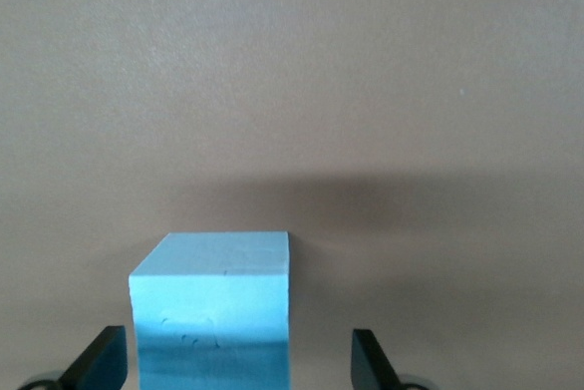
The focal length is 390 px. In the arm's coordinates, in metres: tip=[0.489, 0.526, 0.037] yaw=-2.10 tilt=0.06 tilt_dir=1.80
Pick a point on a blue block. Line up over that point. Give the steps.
Blue block: at (213, 325)
Going straight down, the gripper lands at: (242, 336)
Error right in the image ≈ -0.008 m
Error up in the image ≈ 0.017 m
Image right, in the arm's axes = (cos(yaw), sin(yaw)) = (cos(-2.10), sin(-2.10)) = (-0.505, -0.863)
Image up, in the arm's axes = (-sin(yaw), cos(yaw)) = (0.863, -0.505)
Move = error right × image right + error up × image up = -0.008 × (-0.505, -0.863) + 0.017 × (0.863, -0.505) = (0.019, -0.002) m
Goal = tip + move = (0.489, 0.526) + (0.019, -0.002) = (0.508, 0.524) m
Length of the move = √(0.019² + (-0.002)²) = 0.019 m
Lined up already (within 0.02 m)? 0.019 < 0.02, so yes
